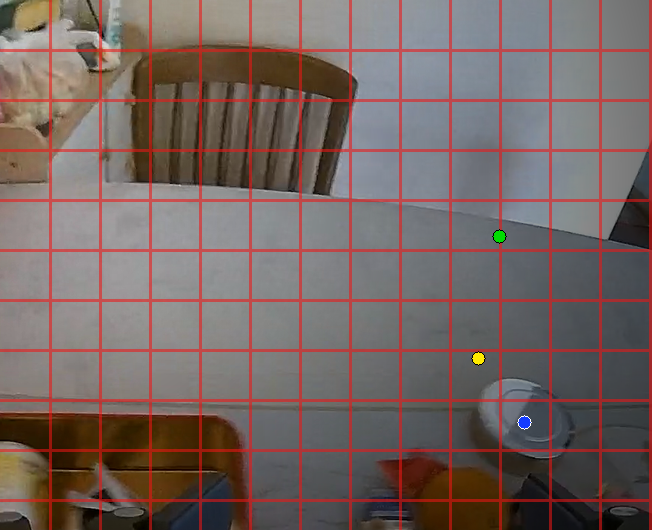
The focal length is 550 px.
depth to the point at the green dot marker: 63 centimetres
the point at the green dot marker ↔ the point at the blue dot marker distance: 31 centimetres
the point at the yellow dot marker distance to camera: 45 centimetres
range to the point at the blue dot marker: 36 centimetres
